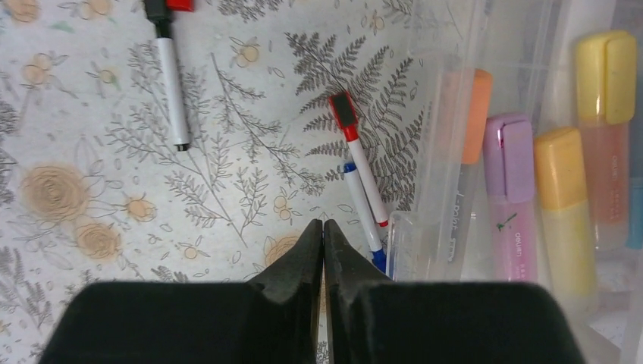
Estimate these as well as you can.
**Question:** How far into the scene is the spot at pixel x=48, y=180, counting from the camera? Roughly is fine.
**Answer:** roughly 0.22 m

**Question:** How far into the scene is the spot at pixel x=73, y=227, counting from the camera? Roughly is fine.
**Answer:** roughly 0.23 m

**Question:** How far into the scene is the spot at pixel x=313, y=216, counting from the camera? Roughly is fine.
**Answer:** roughly 0.25 m

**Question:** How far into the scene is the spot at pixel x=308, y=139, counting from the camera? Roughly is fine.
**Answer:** roughly 0.24 m

